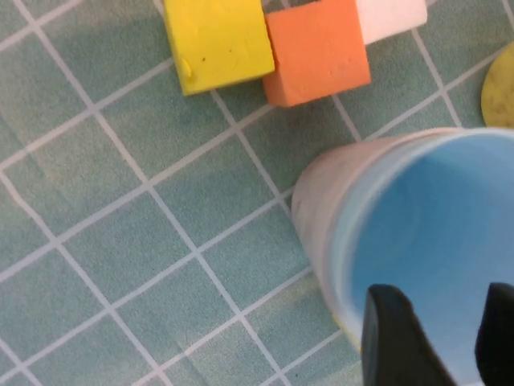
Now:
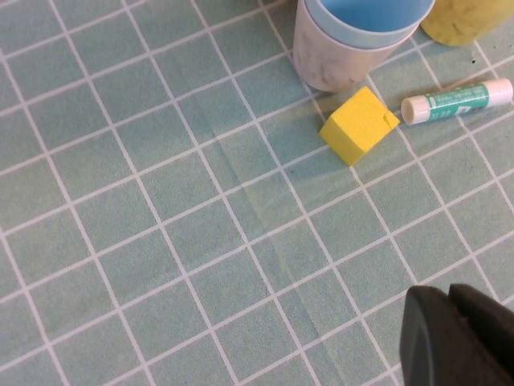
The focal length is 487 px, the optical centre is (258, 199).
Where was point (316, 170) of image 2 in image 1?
[328, 367]
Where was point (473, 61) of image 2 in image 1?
out of view
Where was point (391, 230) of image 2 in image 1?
out of view
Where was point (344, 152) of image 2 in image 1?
hidden
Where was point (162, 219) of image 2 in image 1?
out of view
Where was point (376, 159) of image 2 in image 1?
hidden
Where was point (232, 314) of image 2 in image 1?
out of view
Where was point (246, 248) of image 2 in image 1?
out of view
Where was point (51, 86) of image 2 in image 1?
out of view
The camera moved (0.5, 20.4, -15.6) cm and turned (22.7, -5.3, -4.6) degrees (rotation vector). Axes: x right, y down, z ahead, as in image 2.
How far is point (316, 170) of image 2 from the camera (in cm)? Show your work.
In image 1: (328, 367)
Lens distortion: small
Corrected for the turn = (328, 367) rotated by (-22.7, 5.3, 4.6) degrees = (374, 650)
Disparity in y = 650 - 170 = 480 px
Pixels from centre = 650 - 199 = 451 px
Depth = (focal length · move down - pixels from centre · move ahead) / disparity = (487 · 20.4 - 451 · (-15.6)) / 480 = (9934.8 - (-7035.6)) / 480 = 16970.4 / 480 = 35.4 cm
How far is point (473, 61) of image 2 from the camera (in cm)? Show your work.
In image 1: out of view, so can't triangulate
Depth by eye ≈ 38.8 cm
